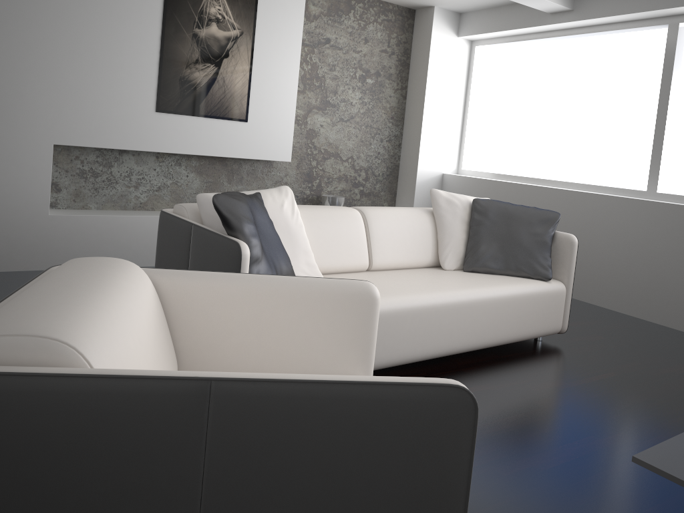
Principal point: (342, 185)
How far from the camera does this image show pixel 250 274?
167 cm

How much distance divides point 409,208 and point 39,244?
2.53 meters

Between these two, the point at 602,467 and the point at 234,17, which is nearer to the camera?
the point at 602,467

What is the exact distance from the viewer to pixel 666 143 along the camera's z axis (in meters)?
4.46

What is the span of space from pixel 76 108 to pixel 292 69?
1.74 meters

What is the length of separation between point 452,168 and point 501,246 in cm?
268

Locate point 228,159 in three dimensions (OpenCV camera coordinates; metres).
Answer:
(-0.97, -0.23, 5.03)

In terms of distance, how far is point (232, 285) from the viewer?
1.64m

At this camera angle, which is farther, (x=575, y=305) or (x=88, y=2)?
(x=575, y=305)

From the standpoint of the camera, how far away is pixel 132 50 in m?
4.23

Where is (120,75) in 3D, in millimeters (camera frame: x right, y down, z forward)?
(-1582, -791, 4202)

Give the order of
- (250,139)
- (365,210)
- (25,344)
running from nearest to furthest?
(25,344) < (365,210) < (250,139)

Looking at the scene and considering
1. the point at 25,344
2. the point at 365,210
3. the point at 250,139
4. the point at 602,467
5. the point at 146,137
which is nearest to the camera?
the point at 25,344

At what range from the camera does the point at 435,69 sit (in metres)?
5.86

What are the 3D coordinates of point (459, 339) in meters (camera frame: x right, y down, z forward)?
(0.58, 0.77, 2.93)

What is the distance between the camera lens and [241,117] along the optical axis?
4.75 m

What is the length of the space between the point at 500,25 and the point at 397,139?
1.48 meters

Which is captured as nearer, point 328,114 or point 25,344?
point 25,344

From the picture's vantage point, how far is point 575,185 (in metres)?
5.04

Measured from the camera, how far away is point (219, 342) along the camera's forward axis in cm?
164

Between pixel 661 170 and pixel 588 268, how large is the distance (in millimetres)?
929

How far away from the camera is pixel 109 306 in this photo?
3.86 ft

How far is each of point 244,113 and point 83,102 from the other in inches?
47.5
